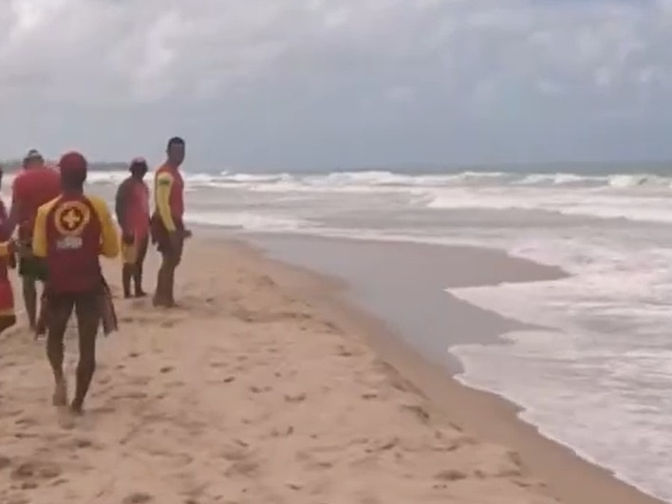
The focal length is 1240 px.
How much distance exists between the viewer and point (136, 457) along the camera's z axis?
264 inches

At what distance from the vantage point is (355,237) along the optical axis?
973 inches

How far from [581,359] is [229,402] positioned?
10.8ft

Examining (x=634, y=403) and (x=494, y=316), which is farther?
(x=494, y=316)

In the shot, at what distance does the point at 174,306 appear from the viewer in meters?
12.5

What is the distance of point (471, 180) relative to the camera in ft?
232

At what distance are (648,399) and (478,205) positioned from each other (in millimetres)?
31438

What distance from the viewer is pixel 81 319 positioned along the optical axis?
25.2 feet

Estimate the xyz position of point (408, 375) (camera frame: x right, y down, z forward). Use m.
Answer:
(0.56, 0.95, 9.49)

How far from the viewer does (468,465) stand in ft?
21.2

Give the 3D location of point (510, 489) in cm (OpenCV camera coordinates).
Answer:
(85, 116, 601)

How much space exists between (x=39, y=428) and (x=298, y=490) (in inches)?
79.6

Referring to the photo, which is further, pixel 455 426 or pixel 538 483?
pixel 455 426

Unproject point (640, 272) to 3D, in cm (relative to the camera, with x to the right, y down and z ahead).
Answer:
(403, 28, 1629)

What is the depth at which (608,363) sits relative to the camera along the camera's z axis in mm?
9721

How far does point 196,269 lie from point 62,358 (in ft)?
30.1

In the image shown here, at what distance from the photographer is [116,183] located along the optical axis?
73.7 metres

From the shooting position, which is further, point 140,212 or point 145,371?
point 140,212

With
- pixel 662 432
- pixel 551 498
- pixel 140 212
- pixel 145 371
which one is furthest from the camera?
pixel 140 212

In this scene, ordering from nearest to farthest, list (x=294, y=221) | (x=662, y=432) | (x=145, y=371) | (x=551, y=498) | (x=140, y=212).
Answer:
1. (x=551, y=498)
2. (x=662, y=432)
3. (x=145, y=371)
4. (x=140, y=212)
5. (x=294, y=221)

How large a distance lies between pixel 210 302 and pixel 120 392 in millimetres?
4642

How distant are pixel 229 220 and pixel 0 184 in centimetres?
2384

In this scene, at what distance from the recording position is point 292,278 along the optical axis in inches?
663
